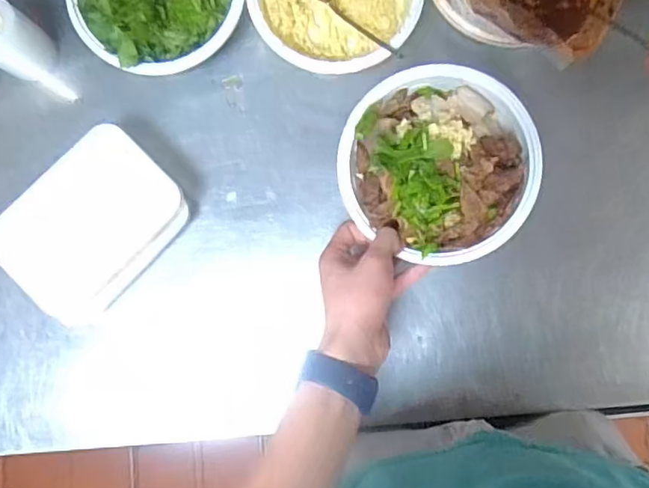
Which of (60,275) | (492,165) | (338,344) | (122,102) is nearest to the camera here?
(338,344)

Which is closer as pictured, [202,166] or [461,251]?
[461,251]

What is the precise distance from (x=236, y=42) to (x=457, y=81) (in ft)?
0.82

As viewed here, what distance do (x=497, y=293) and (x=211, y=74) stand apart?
374 mm

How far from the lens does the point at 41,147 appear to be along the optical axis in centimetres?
63.1

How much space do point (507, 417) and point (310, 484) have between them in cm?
27.3

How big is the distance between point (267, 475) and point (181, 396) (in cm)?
24.3

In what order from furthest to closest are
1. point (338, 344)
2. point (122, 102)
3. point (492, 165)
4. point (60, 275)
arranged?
point (122, 102), point (60, 275), point (492, 165), point (338, 344)

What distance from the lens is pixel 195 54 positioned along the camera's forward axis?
0.57 meters

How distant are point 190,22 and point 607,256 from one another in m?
0.48

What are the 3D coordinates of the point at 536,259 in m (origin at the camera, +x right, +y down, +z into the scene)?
(0.217, 0.016, 0.594)

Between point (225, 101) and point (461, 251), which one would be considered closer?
point (461, 251)

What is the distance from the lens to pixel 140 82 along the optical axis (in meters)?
0.63

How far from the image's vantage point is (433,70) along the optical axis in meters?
0.51

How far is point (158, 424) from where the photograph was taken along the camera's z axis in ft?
1.98

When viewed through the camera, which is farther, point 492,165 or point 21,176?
point 21,176

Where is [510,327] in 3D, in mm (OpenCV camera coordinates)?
(189, 84, 593)

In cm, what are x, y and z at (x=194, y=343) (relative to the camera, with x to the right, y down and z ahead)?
(-13.0, 10.0, 60.4)

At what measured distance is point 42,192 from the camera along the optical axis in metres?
0.55

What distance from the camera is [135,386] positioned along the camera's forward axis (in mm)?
601

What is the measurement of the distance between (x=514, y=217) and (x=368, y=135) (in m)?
0.14

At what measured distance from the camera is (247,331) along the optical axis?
611 millimetres

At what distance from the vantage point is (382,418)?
0.59m
